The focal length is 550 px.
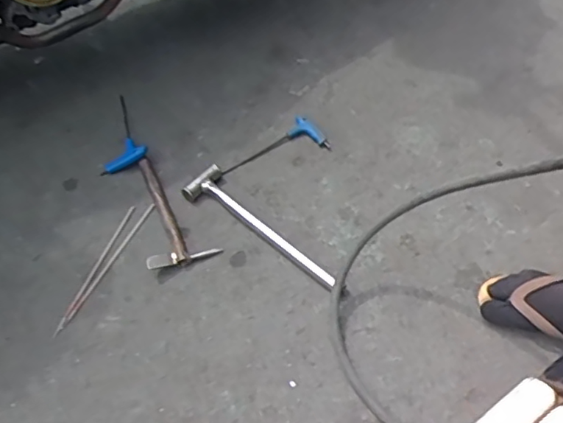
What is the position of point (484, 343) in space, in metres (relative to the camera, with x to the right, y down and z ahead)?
(0.287, 0.187, 0.771)

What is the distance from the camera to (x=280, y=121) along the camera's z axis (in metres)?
1.022

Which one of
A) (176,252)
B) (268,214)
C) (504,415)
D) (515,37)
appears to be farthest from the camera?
(515,37)

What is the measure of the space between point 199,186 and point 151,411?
0.365 meters

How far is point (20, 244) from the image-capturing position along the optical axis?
85.9 centimetres

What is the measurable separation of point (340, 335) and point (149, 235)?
0.340 metres

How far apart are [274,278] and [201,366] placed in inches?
6.82

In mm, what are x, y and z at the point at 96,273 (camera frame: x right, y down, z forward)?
(-284, 94, 837)

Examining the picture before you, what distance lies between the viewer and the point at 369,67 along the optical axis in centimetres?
113.3

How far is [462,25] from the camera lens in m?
1.195

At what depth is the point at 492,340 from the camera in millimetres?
773

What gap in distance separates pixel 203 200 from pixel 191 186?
32mm

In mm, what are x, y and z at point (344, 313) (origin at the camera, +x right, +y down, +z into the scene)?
(93, 150, 802)

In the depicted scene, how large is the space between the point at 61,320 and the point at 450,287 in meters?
0.575

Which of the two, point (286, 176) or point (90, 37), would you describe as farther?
point (90, 37)

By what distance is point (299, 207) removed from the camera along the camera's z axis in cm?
92.9

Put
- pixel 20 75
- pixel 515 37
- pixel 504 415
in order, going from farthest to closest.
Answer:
pixel 515 37 > pixel 20 75 > pixel 504 415

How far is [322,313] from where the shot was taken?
0.804m

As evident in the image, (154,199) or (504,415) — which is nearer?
(504,415)

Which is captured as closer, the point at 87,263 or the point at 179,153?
the point at 87,263

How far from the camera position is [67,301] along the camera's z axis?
0.810m

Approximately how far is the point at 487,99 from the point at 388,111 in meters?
0.201

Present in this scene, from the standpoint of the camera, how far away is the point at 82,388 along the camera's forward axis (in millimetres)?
737
